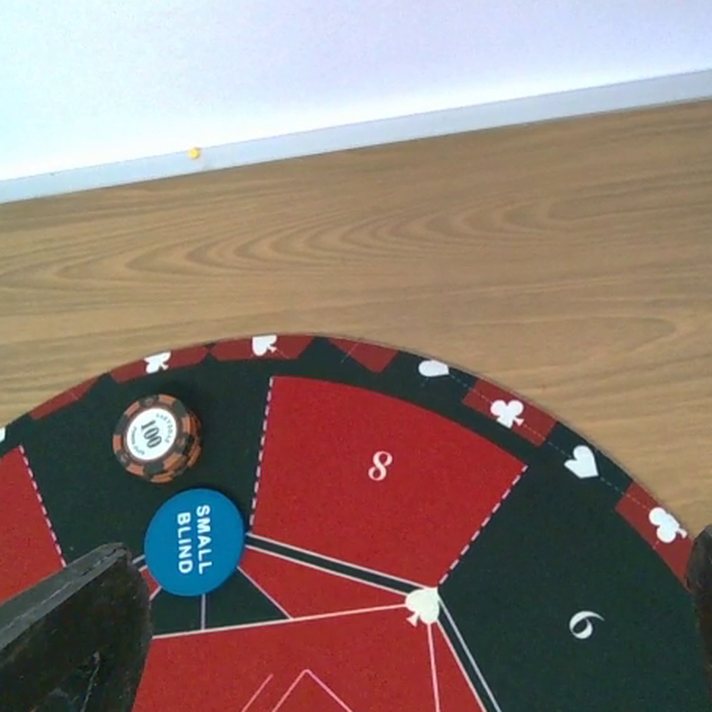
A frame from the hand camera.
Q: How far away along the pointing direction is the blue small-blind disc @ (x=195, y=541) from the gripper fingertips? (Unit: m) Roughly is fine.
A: The blue small-blind disc @ (x=195, y=541) is 0.15 m ahead.
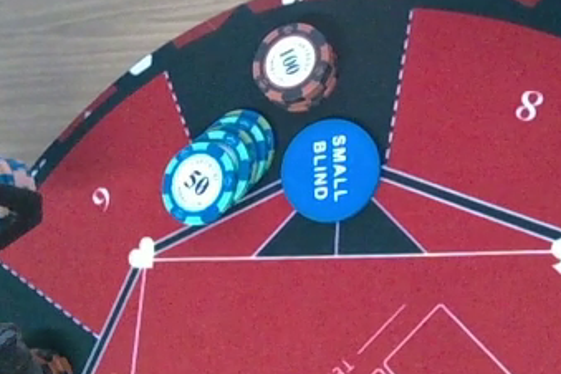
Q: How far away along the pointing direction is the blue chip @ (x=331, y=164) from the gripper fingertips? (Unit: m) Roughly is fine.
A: The blue chip @ (x=331, y=164) is 0.19 m ahead.
